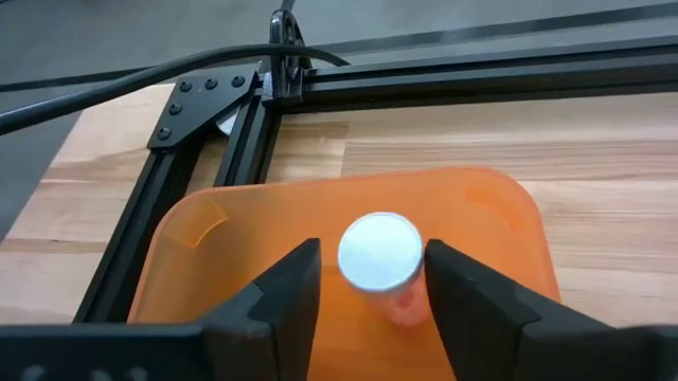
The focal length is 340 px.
Depth-wise, the orange bin seen at (x=265, y=229) or the white cap seen at (x=378, y=251): which comes first?
A. the white cap
B. the orange bin
A

Looking at this photo, would you say point (x=145, y=173) is nearer to the camera than point (x=642, y=139)?
A. No
B. Yes
A

Compare point (x=494, y=66) with point (x=604, y=157): which one is closer to the camera?
A. point (x=604, y=157)
B. point (x=494, y=66)
A

Depth estimate for point (x=220, y=171), please.
A. 191 mm
B. 121 mm
C. 301 mm
A

What depth would a depth sensor at the camera report for point (x=288, y=52)?
A. 201 mm
B. 450 mm
C. 301 mm
D. 135 mm
A

depth of point (x=282, y=85)
A. 316 mm
B. 205 mm
C. 133 mm
B

